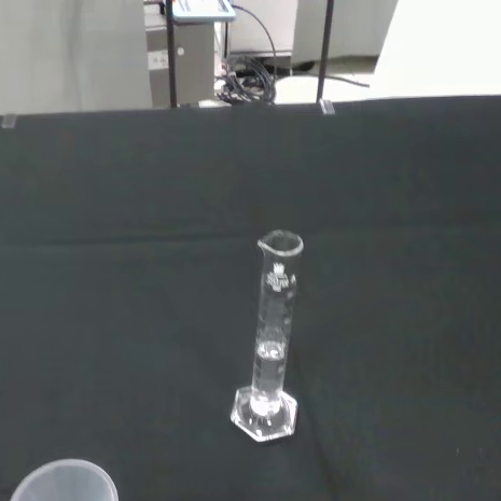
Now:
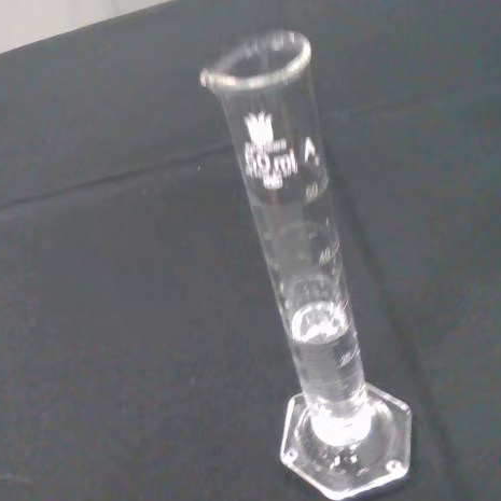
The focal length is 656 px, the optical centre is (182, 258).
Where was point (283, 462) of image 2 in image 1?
[232, 420]
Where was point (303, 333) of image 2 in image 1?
[263, 353]
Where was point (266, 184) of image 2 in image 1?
[274, 289]
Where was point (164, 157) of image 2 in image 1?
[156, 231]
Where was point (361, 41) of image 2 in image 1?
[286, 180]
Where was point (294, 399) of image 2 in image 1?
[238, 390]
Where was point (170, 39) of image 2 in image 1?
[156, 141]
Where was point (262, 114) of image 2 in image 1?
[280, 263]
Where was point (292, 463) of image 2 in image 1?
[236, 422]
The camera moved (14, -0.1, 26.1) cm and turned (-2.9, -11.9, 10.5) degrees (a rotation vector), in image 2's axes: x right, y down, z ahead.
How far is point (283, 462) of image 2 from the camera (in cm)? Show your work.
In image 1: (232, 420)
Lens distortion: small
Corrected for the turn = (232, 420) rotated by (2.9, 11.9, -10.5) degrees = (398, 367)
Parallax in x = 398 - 283 = 115 px
Pixels from centre = 398 - 182 = 216 px
Depth = (focal length · move right - pixels from centre · move ahead) / parallax = (656 · 14 - 216 · 26.1) / 115 = (9184 - 5637.6) / 115 = 3546.4 / 115 = 30.8 cm
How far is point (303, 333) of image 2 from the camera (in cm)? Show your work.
In image 1: (263, 353)
Lens distortion: small
Corrected for the turn = (263, 353) rotated by (2.9, 11.9, -10.5) degrees = (419, 293)
Parallax in x = 419 - 303 = 116 px
Pixels from centre = 419 - 182 = 237 px
Depth = (focal length · move right - pixels from centre · move ahead) / parallax = (656 · 14 - 237 · 26.1) / 116 = (9184 - 6185.7) / 116 = 2998.3 / 116 = 25.8 cm
